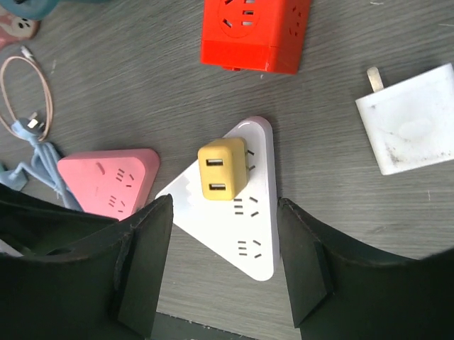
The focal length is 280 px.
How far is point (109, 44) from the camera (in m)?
0.318
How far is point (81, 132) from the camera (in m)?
0.385
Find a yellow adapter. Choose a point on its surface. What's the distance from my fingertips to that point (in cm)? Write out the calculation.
Where the fingertips would meet: pixel (222, 203), depth ~ 14.9 cm
Yellow adapter: pixel (223, 159), depth ~ 19.1 cm
Forward = object depth - fingertip depth = 19.1 - 14.9 = 4.2 cm
Right of the fingertips ~ -0.1 cm
Down from the fingertips ~ -2.5 cm
Total distance = sqrt(forward**2 + right**2 + down**2) = sqrt(4.2**2 + (-0.1)**2 + (-2.5)**2) = 4.9 cm
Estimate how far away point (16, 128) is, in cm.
40.7
